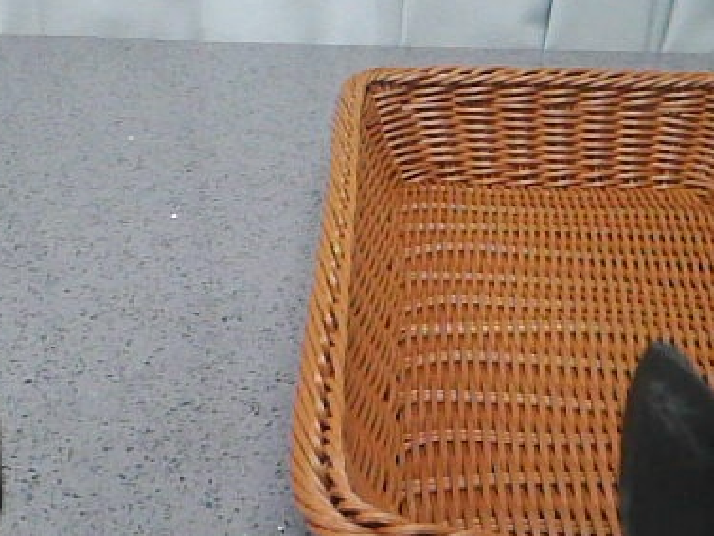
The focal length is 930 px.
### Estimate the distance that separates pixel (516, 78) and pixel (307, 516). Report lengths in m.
0.323 m

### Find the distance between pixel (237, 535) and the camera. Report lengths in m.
0.323 m

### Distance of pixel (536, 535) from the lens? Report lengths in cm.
31.7 cm

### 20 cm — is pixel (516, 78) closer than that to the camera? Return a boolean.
False

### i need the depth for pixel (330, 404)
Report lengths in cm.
28.2 cm

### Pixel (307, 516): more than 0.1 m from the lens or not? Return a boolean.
True

